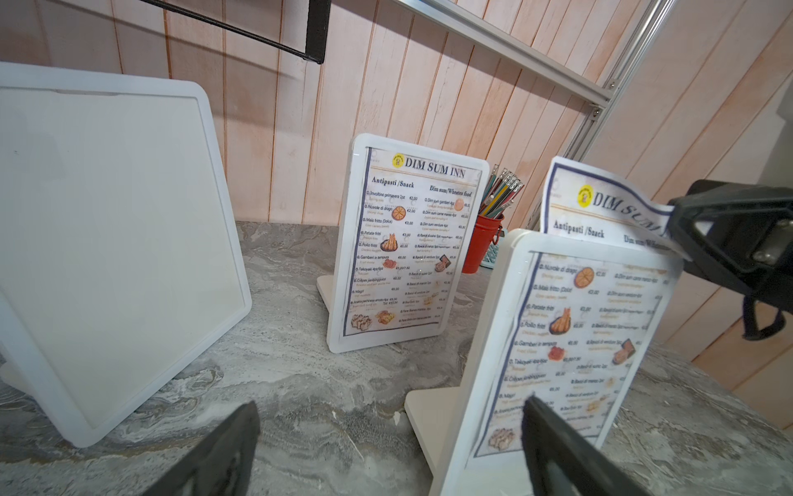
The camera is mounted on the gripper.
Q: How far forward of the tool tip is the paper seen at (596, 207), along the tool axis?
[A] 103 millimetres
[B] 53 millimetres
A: A
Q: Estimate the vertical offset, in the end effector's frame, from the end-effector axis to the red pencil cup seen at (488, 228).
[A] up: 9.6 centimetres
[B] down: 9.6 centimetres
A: B
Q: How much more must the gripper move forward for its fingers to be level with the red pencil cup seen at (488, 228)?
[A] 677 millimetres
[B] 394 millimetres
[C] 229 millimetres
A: B
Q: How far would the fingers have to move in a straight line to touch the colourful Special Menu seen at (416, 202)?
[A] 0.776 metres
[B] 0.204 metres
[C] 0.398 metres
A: B
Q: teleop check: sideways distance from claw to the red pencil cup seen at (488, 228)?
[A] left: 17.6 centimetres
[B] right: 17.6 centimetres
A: B
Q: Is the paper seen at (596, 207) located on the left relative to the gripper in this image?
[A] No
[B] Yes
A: A
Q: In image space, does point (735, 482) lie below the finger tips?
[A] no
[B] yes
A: B
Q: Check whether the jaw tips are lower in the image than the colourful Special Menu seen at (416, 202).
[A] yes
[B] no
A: A
